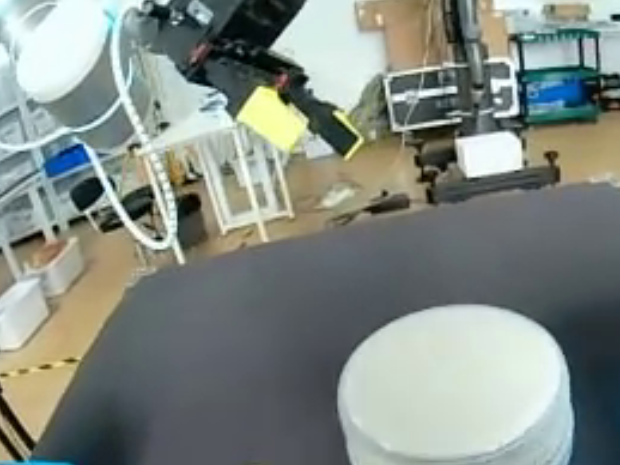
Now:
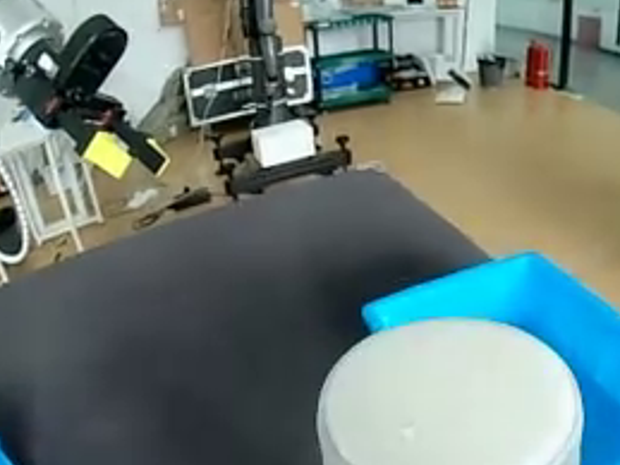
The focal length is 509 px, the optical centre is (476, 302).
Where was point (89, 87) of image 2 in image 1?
[256, 40]
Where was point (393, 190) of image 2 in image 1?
out of view
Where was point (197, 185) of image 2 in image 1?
[396, 190]
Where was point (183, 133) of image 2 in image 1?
[383, 137]
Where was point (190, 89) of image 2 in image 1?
[391, 95]
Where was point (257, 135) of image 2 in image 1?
[461, 144]
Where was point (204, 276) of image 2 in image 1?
[399, 291]
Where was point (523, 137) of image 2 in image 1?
out of view
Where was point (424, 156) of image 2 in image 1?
out of view
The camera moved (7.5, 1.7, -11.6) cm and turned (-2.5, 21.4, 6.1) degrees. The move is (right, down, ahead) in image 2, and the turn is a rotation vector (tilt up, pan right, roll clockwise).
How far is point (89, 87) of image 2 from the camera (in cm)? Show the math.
In image 1: (256, 40)
Lens distortion: too large to triangulate
Depth by eye ≈ 34.2 cm
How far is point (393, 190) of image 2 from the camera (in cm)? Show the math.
In image 1: out of view, so can't triangulate
Depth by eye ≈ 72.8 cm
